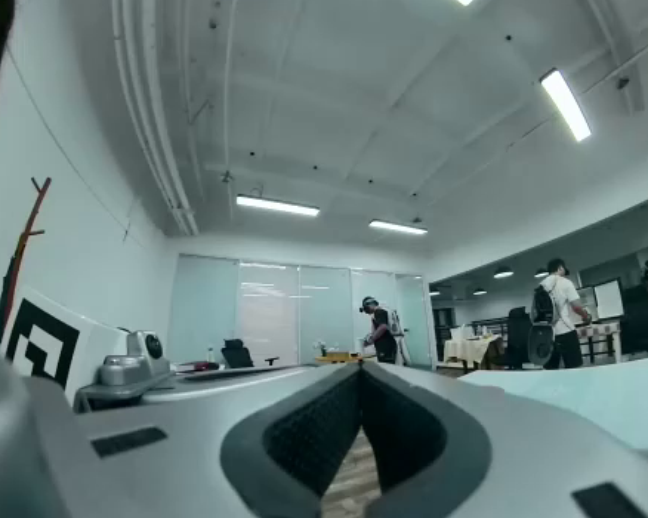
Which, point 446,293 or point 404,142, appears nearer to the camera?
point 404,142

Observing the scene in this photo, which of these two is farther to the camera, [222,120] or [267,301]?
[267,301]

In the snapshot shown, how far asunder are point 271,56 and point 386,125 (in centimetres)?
169.8

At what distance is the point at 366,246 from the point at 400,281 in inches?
47.57

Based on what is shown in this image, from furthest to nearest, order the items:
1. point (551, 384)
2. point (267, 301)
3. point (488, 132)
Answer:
1. point (267, 301)
2. point (488, 132)
3. point (551, 384)

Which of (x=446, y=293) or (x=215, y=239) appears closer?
(x=215, y=239)

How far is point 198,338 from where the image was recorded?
11.090 ft

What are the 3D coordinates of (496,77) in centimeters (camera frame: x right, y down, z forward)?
(196.7, -220.5, 172.0)

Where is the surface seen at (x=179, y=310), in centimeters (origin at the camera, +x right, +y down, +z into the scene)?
(-238.0, 82.7, 340.8)

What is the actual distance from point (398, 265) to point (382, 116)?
3434 millimetres

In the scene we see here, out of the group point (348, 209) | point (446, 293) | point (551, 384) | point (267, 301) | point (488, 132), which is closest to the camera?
point (551, 384)

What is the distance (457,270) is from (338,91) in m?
4.188

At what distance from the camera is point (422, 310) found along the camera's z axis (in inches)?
196.97

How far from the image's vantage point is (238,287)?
385.6cm

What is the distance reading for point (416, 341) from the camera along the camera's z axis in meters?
4.760

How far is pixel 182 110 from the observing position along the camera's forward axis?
246.6 cm

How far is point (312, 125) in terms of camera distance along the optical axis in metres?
2.847

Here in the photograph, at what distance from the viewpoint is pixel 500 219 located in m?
3.410

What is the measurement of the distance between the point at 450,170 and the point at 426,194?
83.8cm

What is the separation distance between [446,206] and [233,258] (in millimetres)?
4653

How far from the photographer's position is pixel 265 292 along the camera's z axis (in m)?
3.988

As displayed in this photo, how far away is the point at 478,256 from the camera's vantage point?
12.766 feet

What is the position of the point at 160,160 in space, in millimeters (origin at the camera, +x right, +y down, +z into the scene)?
(-1855, -1068, 2156)
